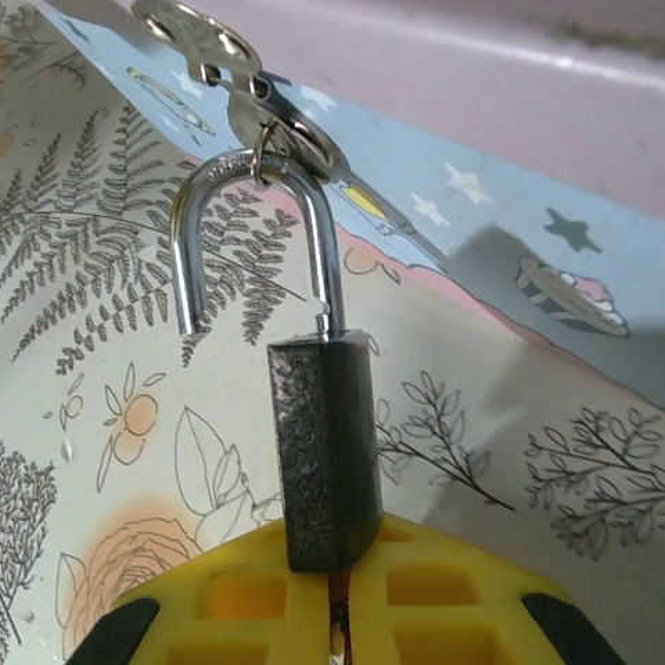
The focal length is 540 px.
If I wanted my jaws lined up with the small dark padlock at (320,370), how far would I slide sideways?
Lining my fingers up with the small dark padlock at (320,370) takes a sideways move of 0.3 cm to the left.
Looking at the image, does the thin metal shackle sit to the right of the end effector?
no
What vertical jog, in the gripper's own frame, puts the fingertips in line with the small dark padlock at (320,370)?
Viewed through the wrist-mounted camera, the small dark padlock at (320,370) is displaced vertically from the gripper's boresight by 4.0 cm up.
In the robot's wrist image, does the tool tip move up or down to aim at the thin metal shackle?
In this camera frame, the fingers aim at the thin metal shackle once they move up.
